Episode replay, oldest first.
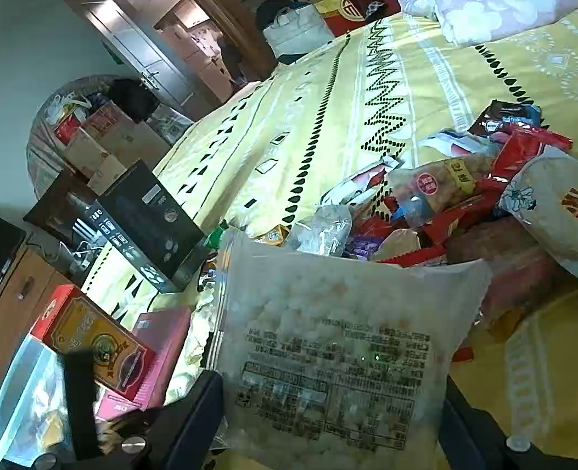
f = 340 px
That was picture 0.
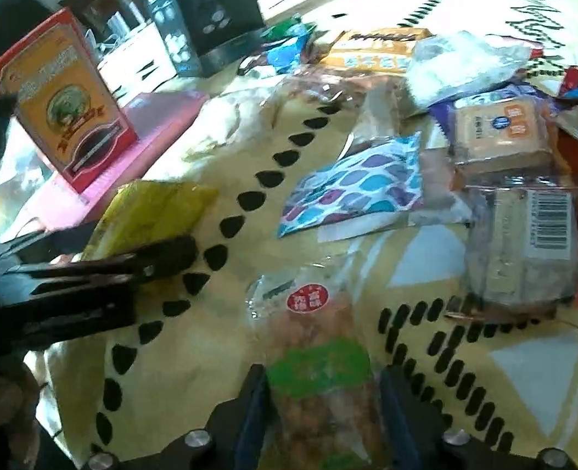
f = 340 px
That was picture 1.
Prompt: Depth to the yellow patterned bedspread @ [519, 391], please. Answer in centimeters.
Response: Seen from the camera, the yellow patterned bedspread @ [519, 391] lies at a depth of 8.0 cm.

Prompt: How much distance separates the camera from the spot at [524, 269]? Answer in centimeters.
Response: Relative to the camera, the spot at [524, 269] sits at a depth of 9.0 cm.

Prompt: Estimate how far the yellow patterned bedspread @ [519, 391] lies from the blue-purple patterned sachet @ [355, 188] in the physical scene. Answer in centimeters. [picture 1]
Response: Between the blue-purple patterned sachet @ [355, 188] and the yellow patterned bedspread @ [519, 391], the distance is 9.9 cm.

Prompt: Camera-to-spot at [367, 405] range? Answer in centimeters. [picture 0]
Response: The depth at the spot at [367, 405] is 9.1 cm.

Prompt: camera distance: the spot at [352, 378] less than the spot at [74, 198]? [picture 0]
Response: Yes.

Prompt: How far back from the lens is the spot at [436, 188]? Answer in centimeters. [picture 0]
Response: From where the picture was taken, the spot at [436, 188] is about 23.1 cm away.

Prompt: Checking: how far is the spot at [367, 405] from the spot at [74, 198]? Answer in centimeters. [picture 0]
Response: Taking depth into account, the spot at [367, 405] and the spot at [74, 198] are 218.9 cm apart.

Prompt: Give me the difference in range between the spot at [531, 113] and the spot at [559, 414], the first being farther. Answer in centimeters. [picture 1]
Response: Depth-wise, the spot at [531, 113] exceeds the spot at [559, 414] by 4.0 cm.

